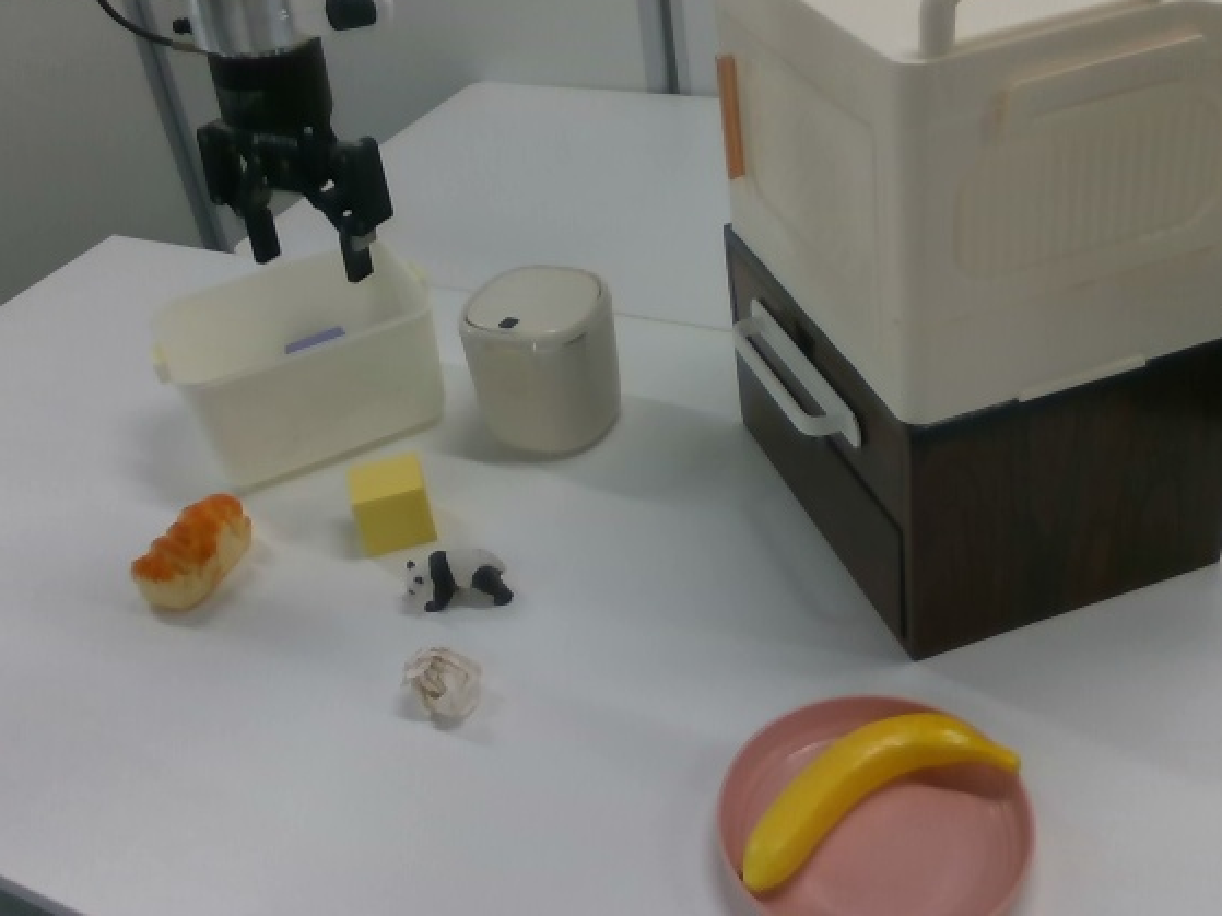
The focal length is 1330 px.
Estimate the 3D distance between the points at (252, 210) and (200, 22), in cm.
15.9
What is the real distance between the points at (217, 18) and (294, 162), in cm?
10.9
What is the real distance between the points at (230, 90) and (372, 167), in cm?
10.3
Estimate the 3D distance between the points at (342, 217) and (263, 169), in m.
0.068
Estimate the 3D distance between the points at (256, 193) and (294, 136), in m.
0.069
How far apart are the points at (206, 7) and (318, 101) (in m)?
0.092
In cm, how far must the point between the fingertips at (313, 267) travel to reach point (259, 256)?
4.4
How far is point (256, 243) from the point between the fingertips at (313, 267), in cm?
4.6
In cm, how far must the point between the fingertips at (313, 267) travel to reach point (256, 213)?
5.7
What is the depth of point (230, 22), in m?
0.835
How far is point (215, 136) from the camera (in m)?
0.939
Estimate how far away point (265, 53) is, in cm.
86.1
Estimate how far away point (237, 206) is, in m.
0.960
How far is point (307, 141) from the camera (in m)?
0.895
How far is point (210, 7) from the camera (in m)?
0.832
